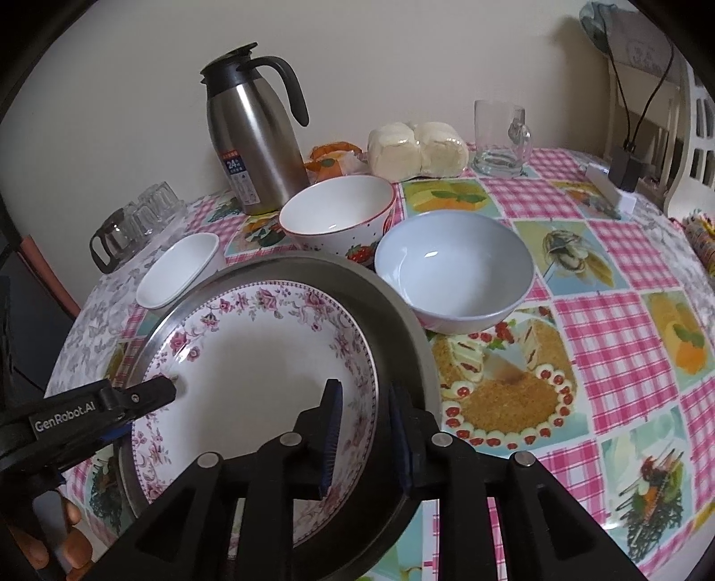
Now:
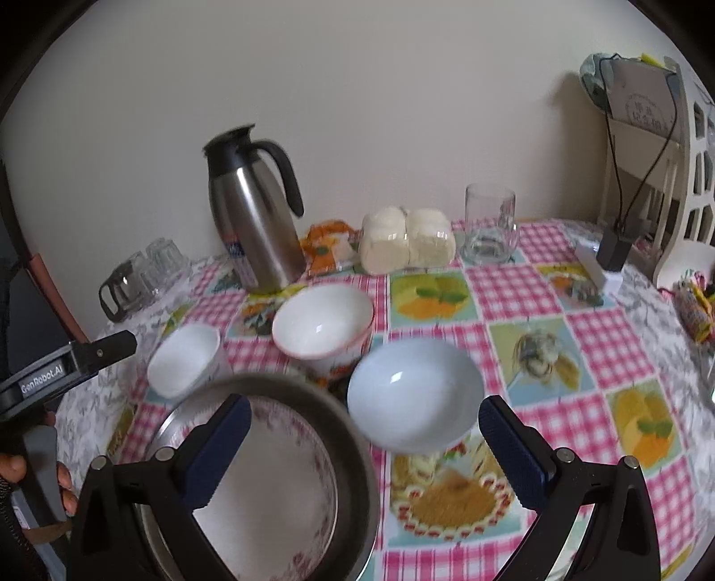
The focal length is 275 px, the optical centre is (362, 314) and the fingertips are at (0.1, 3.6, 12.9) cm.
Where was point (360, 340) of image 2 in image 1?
[381, 217]
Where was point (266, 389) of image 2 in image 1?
[276, 271]
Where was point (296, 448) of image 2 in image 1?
[312, 333]
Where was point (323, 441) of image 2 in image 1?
[350, 313]
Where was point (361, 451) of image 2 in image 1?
[401, 313]
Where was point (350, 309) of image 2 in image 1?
[367, 189]
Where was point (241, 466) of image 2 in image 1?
[242, 367]
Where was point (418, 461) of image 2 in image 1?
[461, 352]
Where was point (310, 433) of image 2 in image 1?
[332, 307]
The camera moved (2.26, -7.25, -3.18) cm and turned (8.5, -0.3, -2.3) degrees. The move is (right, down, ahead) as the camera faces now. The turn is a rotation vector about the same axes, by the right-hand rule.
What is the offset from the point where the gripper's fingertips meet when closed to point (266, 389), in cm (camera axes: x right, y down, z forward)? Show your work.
Same point in image 1: (276, 271)
Lens distortion: too large to triangulate
Estimated depth: about 23.2 cm
Right of the camera: about -8.7 cm
Down from the camera: about 6.8 cm
From the fingertips = (right, down, depth) - fingertips = (-8.7, 6.8, 23.2) - (0.1, 3.6, 12.9) = (-8.8, 3.2, 10.3) cm
Between the fingers? no
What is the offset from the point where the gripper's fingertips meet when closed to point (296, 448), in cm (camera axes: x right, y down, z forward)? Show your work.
Same point in image 1: (312, 333)
Lens distortion: too large to triangulate
Estimated depth: about 20.7 cm
Right of the camera: about -5.5 cm
Down from the camera: about 11.2 cm
From the fingertips = (right, down, depth) - fingertips = (-5.5, 11.2, 20.7) - (0.1, 3.6, 12.9) = (-5.6, 7.6, 7.8) cm
Between the fingers? no
